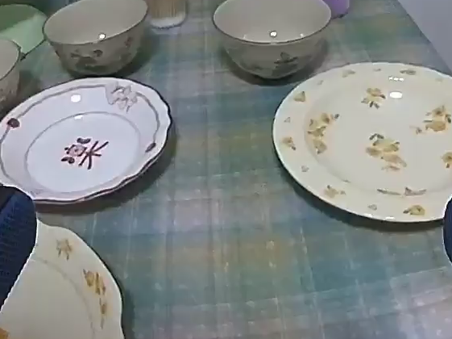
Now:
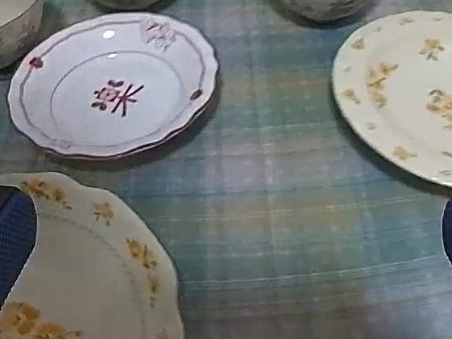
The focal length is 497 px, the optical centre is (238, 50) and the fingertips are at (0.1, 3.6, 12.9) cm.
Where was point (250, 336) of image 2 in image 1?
out of view
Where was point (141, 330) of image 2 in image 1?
out of view
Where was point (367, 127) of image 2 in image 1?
[301, 170]
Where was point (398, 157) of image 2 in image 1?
[328, 196]
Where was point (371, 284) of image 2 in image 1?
[304, 310]
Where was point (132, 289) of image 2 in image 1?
[86, 313]
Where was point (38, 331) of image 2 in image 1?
out of view
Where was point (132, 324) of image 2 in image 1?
out of view
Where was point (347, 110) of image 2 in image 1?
[284, 156]
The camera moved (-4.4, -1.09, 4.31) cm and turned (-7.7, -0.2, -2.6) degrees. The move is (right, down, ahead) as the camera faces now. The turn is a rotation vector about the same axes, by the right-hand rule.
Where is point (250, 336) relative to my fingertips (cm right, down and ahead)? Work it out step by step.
Match in image 1: out of view, so can't triangulate
Depth ≈ 25.4 cm
Right of the camera ≈ 0.7 cm
Down from the camera ≈ 16.5 cm
Offset = (right, down, depth) - fingertips = (0.7, 16.5, 25.4) - (0.1, 3.6, 12.9) = (0.6, 12.9, 12.5) cm
Between the fingers? no
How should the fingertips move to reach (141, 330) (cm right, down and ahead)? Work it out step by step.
Match in image 1: out of view, so can't triangulate
Depth ≈ 24.1 cm
Right of the camera ≈ -5.4 cm
Down from the camera ≈ 15.5 cm
Offset = (right, down, depth) - fingertips = (-5.4, 15.5, 24.1) - (0.1, 3.6, 12.9) = (-5.5, 11.9, 11.2) cm
Between the fingers? no
